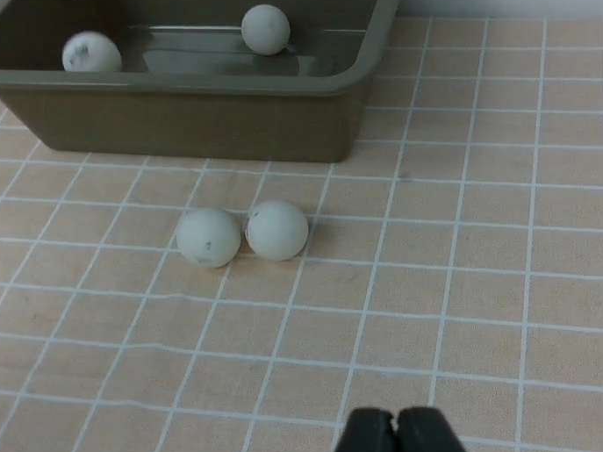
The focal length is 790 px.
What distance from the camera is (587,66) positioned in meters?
0.605

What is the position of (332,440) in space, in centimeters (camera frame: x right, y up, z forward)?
(1.6, -11.5, 42.2)

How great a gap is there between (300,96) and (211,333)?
0.513ft

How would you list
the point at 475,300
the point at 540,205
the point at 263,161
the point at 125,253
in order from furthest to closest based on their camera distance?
the point at 263,161 > the point at 125,253 > the point at 540,205 > the point at 475,300

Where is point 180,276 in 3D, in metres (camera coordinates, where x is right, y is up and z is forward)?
(-0.079, -0.034, 0.529)

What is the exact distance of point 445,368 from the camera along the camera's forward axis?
0.439m

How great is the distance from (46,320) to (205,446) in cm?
15.3

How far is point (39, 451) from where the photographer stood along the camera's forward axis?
1.492ft

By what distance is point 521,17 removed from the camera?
666 millimetres

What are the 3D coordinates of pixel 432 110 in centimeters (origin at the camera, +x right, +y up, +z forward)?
(9.9, 8.8, 60.2)

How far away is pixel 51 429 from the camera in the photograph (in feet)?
1.522

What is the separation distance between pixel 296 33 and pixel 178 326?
31.5 cm

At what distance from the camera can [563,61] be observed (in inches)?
24.19

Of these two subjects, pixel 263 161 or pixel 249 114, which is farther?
pixel 263 161

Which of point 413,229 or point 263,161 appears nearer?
point 413,229

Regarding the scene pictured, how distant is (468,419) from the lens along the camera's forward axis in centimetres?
41.4

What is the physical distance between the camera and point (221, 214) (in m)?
0.518

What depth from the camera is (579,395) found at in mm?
410

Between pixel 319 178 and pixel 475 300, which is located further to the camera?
pixel 319 178

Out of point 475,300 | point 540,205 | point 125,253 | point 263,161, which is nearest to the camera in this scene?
point 475,300

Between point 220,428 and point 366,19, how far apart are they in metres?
0.386

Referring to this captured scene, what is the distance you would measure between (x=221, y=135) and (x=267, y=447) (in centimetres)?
23.8

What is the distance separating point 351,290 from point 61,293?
0.193 meters
